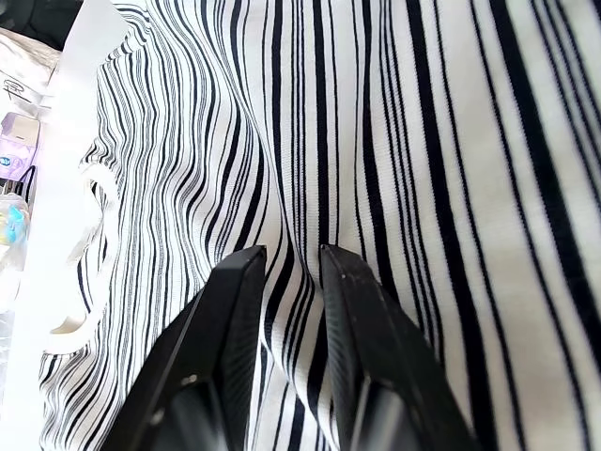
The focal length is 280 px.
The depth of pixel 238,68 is 12.8 cm.
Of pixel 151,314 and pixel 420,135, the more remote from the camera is pixel 151,314.
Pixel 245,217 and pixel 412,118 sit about 7.5 cm from each other.
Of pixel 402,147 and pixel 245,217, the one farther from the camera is pixel 245,217.
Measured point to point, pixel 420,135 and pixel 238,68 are 9.0 cm apart.
